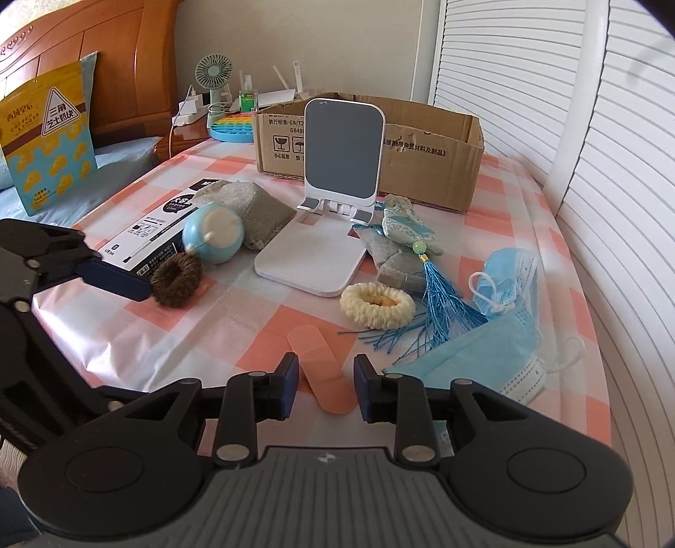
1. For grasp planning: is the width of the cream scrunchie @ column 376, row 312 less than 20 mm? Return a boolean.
False
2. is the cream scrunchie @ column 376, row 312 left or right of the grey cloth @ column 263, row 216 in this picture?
Right
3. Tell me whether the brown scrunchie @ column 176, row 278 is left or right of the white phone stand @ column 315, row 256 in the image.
Left
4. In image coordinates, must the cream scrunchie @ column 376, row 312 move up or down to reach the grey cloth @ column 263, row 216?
Up
